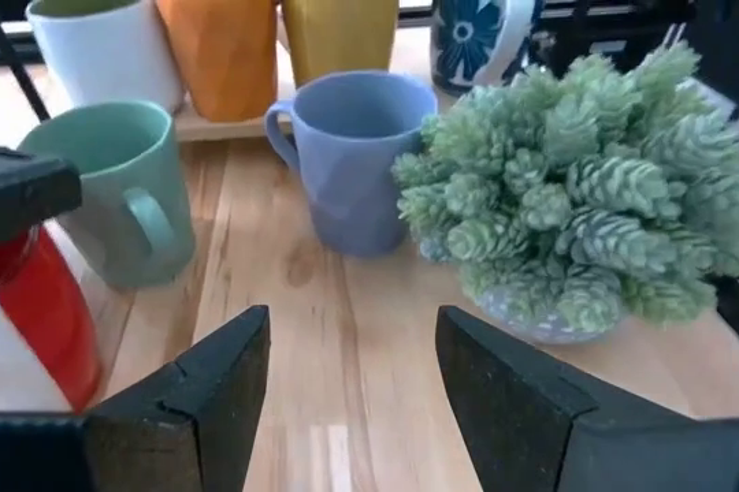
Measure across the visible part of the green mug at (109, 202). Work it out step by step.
True size ≈ 12.1 cm
Opposite edges: (90, 105), (126, 287)
Size in pixels = √((126 - 90)² + (287 - 105)²) = 186 px
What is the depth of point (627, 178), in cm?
15.8
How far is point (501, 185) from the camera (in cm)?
19.9
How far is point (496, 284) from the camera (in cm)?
20.4
